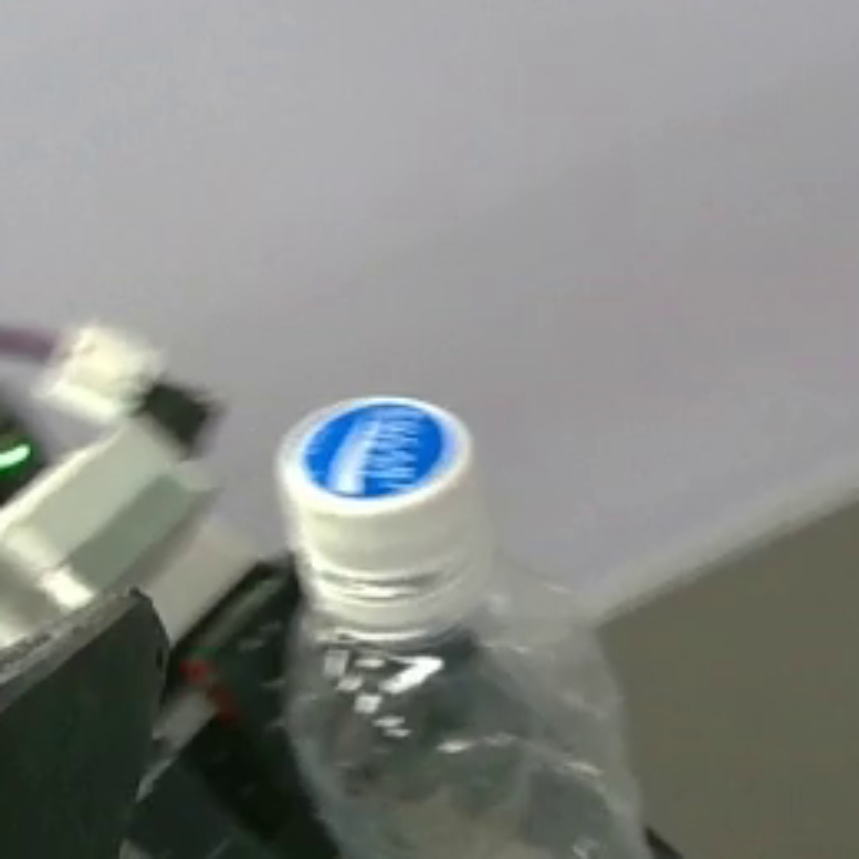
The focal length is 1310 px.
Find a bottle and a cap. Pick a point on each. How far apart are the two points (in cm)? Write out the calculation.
Bottle: at (456, 698), depth ≈ 22.2 cm
Cap: at (383, 492), depth ≈ 19.8 cm
Difference in the image plane ≈ 3.7 cm
Depth difference = 22.2 − 19.8 = 2.4 cm
Straight-line distance = √(difference in the image plane² + depth difference²) = √(3.7² + 2.4²) = 4.4 cm
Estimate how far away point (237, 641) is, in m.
0.293
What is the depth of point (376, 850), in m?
0.248
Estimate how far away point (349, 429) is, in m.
0.208
